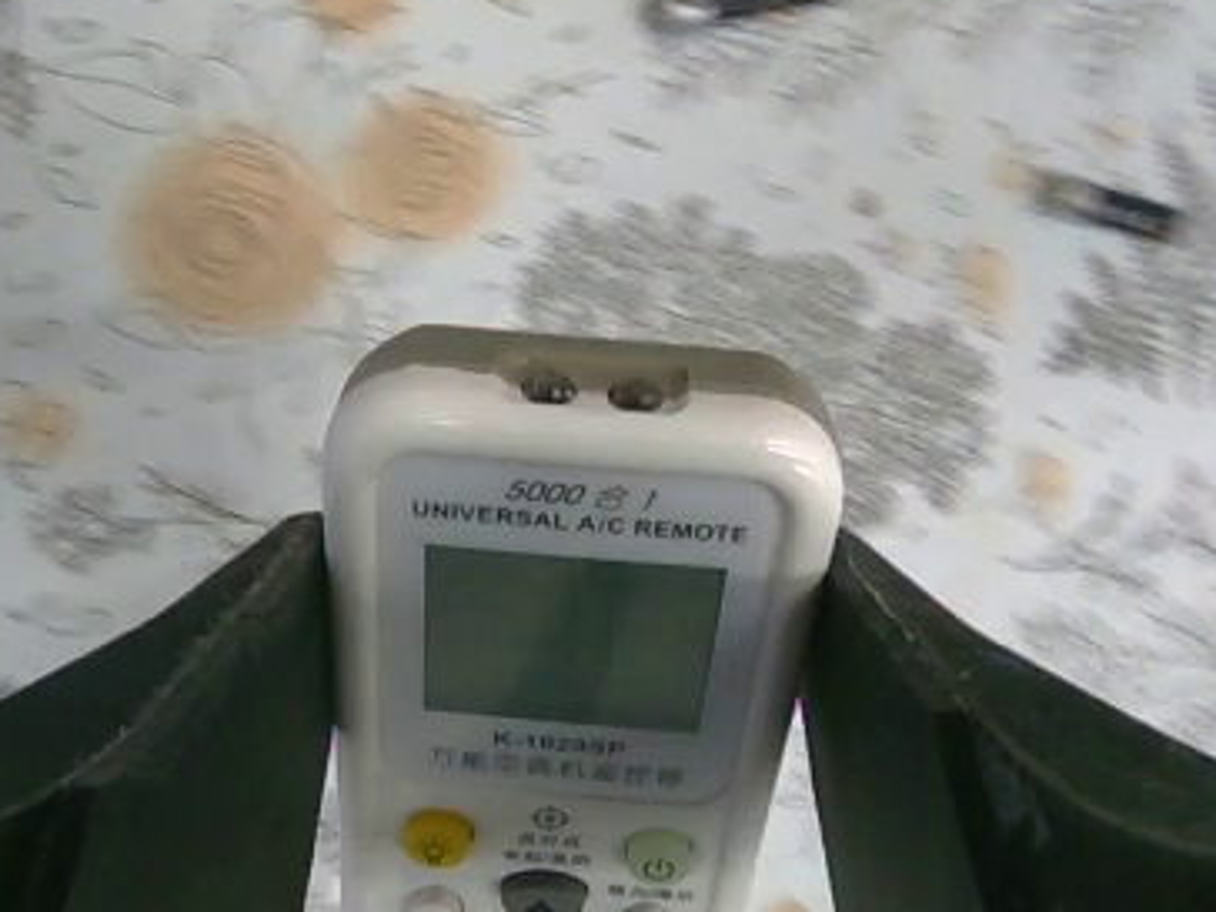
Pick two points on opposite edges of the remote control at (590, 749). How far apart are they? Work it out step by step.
True span: about 4.7 cm
Edges: (338, 728), (777, 766)
Span in pixels = sqrt((777 - 338)^2 + (766 - 728)^2) = 441 px
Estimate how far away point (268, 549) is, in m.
0.132
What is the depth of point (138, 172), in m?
0.247
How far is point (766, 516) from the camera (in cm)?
12.2
